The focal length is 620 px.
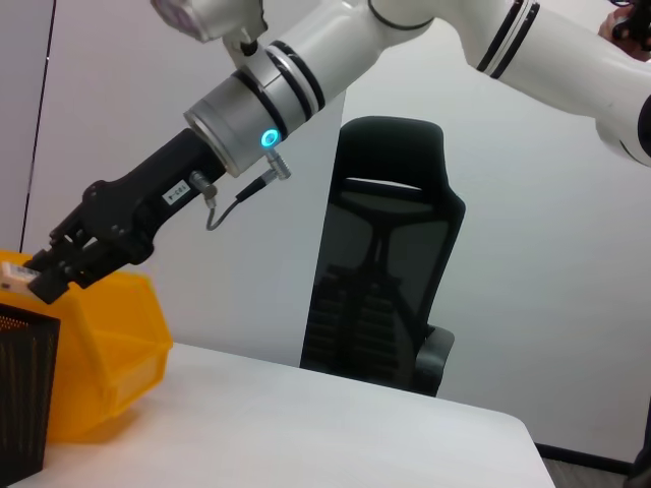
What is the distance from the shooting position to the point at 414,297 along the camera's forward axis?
5.583 ft

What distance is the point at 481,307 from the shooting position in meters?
2.501

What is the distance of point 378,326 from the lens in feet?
5.612

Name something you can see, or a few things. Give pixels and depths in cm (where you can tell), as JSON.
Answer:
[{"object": "eraser", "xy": [15, 271]}, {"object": "holder", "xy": [23, 391], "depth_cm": 40.7}]

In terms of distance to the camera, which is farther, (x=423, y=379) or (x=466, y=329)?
(x=466, y=329)

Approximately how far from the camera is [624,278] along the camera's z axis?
8.242 feet

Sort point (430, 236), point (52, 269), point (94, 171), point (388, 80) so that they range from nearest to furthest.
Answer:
point (52, 269) < point (94, 171) < point (430, 236) < point (388, 80)

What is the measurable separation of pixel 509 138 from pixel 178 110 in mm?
1860

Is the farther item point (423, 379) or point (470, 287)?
point (470, 287)

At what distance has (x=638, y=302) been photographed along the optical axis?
99.39 inches

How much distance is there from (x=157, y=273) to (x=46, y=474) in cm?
43.0

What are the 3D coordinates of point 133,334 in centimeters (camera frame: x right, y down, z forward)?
(-17.6, 8.5, 59.6)

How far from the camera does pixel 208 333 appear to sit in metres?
0.853

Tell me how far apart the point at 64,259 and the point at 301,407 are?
0.303 metres

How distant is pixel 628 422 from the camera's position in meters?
2.593

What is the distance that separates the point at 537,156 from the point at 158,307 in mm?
2145

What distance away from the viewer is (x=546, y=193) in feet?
8.061

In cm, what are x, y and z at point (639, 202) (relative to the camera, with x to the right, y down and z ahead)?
(127.1, -17.3, 247.9)
